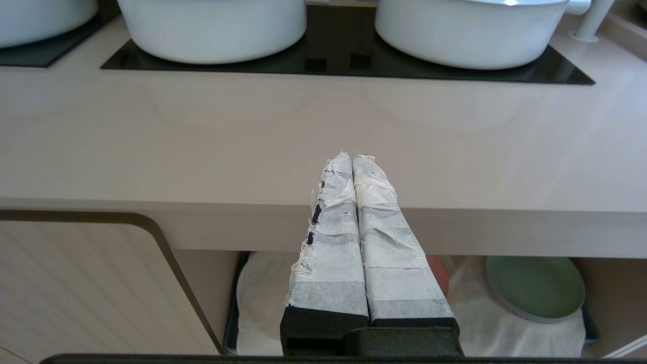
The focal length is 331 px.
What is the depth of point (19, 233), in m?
0.372
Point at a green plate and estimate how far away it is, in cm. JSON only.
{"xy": [536, 288], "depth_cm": 73.1}
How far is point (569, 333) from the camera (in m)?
0.687
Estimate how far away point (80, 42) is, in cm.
59.0
